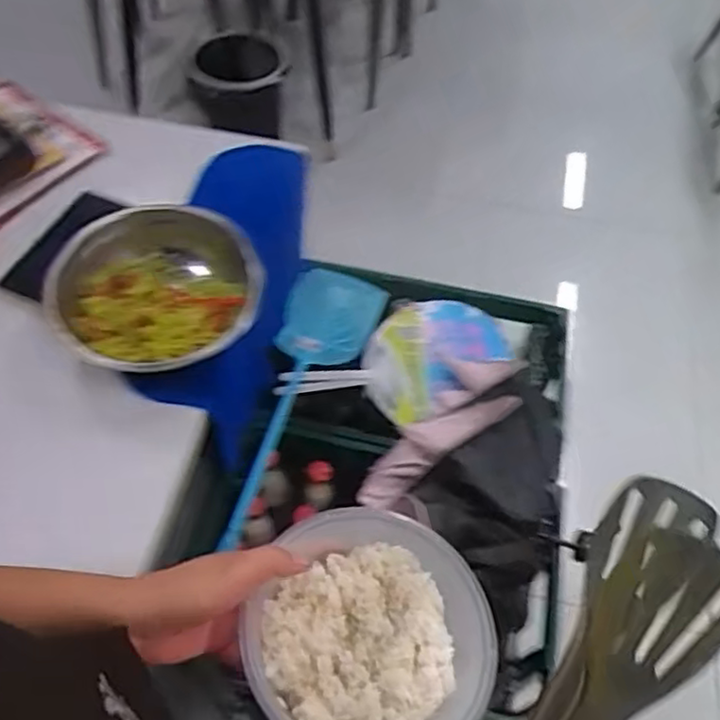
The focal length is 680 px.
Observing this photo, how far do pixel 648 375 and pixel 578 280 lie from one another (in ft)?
1.537

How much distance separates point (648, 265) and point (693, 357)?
17.91 inches

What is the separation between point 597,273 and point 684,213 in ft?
1.141

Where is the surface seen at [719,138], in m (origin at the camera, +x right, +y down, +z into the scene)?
(1.208, -0.744, 2.284)

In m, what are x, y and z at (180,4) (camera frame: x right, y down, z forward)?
(-0.533, -1.053, 2.012)

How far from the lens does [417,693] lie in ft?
1.485

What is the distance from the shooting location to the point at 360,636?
18.47 inches

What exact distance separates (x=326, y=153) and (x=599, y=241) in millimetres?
971

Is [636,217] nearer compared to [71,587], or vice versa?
[71,587]

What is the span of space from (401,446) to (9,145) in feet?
1.883

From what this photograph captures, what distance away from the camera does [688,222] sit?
2.153 meters

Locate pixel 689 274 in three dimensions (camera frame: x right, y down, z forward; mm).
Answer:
(1102, -286, 2275)

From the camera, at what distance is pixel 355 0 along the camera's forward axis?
2.399 m

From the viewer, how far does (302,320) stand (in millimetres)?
940

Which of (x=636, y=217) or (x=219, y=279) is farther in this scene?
(x=636, y=217)

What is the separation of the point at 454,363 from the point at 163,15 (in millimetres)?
1790

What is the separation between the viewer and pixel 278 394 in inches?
35.09

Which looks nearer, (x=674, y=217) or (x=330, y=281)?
(x=330, y=281)

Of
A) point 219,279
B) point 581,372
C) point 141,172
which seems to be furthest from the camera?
point 581,372

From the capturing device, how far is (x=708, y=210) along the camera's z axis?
210.1cm

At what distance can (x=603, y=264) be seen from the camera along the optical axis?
2.352m

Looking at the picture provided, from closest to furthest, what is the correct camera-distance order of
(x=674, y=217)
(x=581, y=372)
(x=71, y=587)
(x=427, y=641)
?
(x=71, y=587)
(x=427, y=641)
(x=674, y=217)
(x=581, y=372)

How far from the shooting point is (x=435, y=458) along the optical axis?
76.5 centimetres
